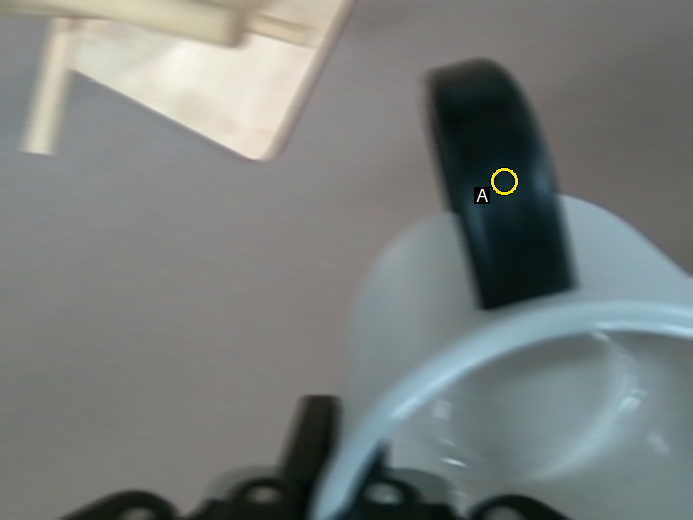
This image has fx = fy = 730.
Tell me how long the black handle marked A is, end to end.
4.0 cm
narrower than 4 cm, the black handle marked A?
yes
